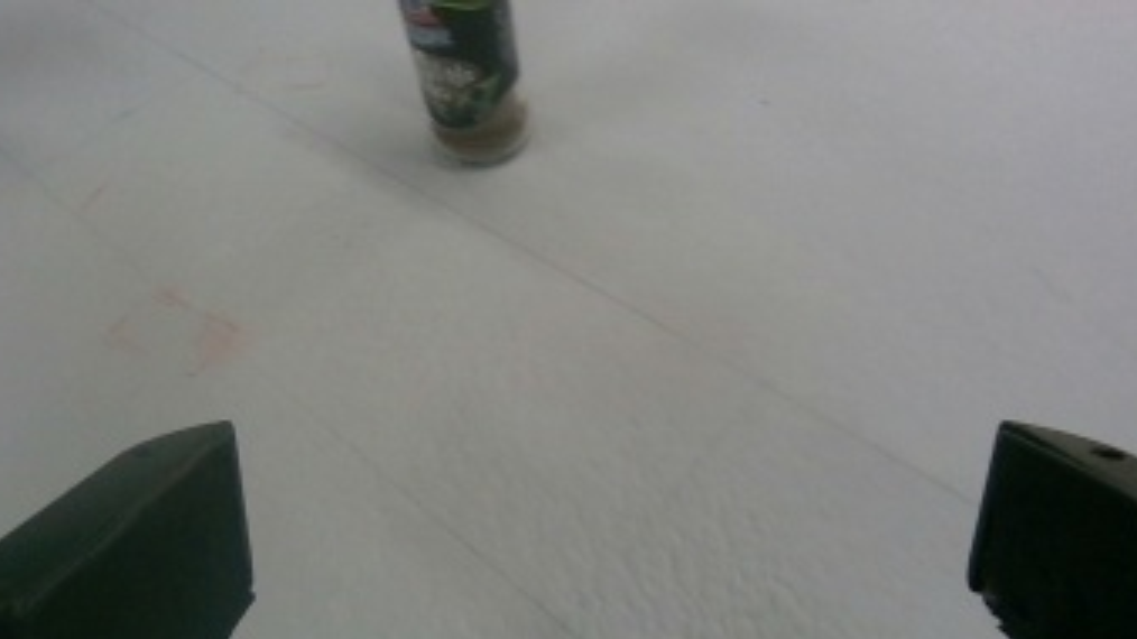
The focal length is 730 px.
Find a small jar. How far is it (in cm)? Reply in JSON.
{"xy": [479, 126], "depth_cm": 26.8}
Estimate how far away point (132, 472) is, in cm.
7.6
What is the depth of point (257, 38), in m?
0.356
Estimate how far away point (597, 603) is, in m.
0.186
